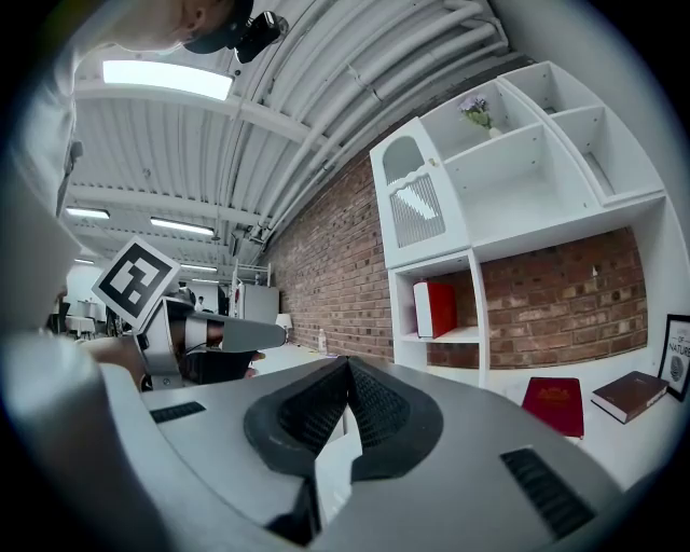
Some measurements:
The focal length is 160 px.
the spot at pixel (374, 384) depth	3 inches
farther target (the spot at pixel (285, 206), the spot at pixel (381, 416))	The spot at pixel (285, 206)
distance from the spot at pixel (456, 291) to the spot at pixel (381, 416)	30 inches
